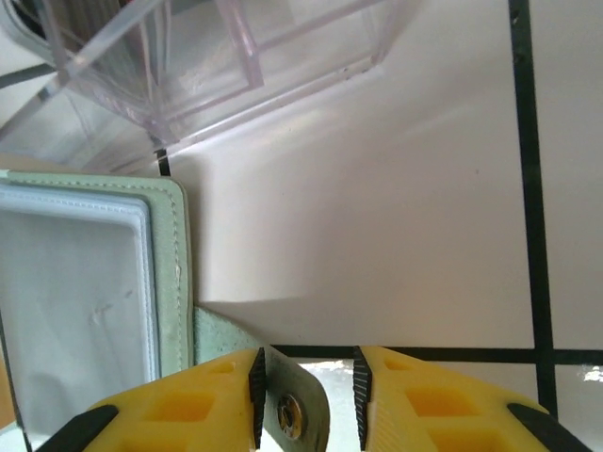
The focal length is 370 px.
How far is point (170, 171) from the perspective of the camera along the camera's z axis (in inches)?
4.57

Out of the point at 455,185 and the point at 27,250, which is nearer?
the point at 455,185

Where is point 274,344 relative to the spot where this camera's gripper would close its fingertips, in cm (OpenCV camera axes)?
(-1.0, 0.0, 2.0)

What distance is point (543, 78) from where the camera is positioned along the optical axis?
0.080m

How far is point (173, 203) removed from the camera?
0.356 feet

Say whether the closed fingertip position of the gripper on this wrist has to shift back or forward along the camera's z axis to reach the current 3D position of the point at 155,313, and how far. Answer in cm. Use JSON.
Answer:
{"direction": "forward", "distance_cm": 2.3}

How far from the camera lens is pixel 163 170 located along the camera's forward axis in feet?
0.383

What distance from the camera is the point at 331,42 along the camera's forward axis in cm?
9.4

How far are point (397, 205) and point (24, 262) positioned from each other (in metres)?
0.123

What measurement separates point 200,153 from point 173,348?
0.203 ft

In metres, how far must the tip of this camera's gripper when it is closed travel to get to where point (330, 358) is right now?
0.016

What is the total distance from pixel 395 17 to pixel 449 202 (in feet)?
0.152

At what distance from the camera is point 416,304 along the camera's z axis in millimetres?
97

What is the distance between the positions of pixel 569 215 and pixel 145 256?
0.366ft

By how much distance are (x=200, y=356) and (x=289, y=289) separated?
3.9 cm

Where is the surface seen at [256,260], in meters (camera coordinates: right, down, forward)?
(-0.013, 0.009, 0.110)

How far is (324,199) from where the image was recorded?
10.1 centimetres

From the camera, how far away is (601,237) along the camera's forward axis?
8.1cm

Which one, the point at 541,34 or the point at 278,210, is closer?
the point at 541,34

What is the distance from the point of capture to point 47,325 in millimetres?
128

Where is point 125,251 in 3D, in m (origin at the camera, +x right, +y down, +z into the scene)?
(-0.054, 0.007, 0.113)

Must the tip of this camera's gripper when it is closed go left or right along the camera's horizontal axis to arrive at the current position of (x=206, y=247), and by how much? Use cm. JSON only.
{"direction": "left", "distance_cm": 3.1}

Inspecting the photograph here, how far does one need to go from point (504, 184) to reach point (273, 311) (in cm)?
7.0

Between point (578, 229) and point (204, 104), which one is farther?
point (204, 104)

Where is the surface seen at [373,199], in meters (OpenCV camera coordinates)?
(0.019, -0.008, 0.096)
